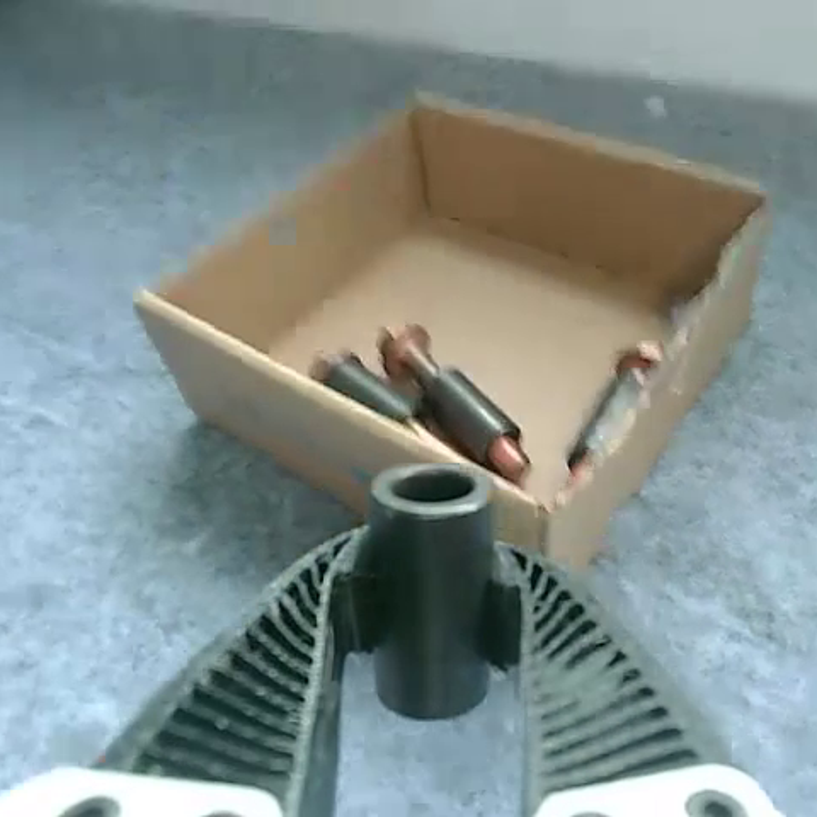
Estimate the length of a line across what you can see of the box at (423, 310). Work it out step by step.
Physical size ≈ 17.6 cm
Edges: (202, 253), (706, 383)
Apparent size = √((706 - 202)² + (383 - 253)²) = 520 px
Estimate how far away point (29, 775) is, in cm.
19.7
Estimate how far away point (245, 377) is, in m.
0.222
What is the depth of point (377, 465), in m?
0.208
